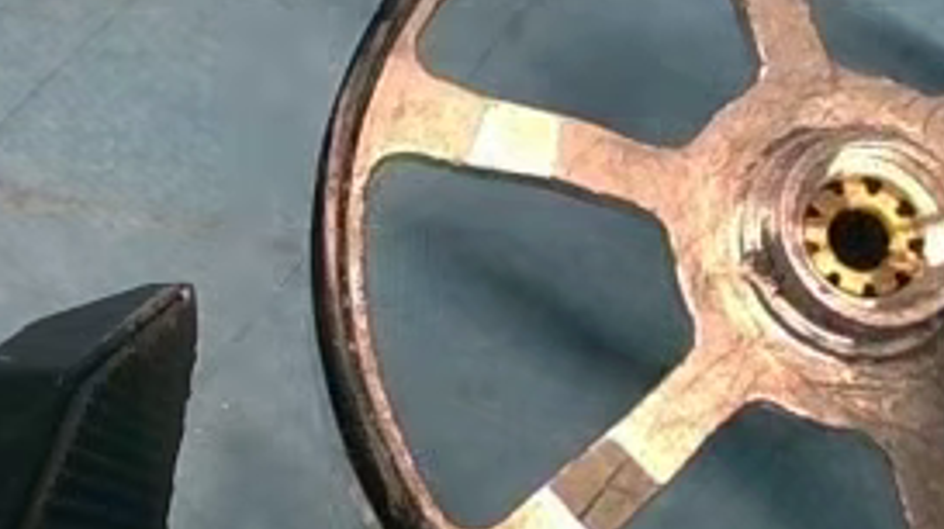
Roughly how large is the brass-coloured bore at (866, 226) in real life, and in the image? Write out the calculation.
Physical size ≈ 1.1 cm
Edge pixels: (866, 178), (866, 299)
Size in the image = 299 - 178 = 121 px
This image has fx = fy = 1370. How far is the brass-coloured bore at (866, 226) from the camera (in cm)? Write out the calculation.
Depth = focal length · physical size / size in the image = 1370 · 1.1 / 121 = 12.5 cm
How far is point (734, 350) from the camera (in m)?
0.118
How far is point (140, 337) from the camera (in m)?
0.091
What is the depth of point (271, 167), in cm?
14.4
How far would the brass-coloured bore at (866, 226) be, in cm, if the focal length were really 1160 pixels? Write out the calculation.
Depth = focal length · physical size / size in the image = 1160 · 1.1 / 121 = 10.5 cm
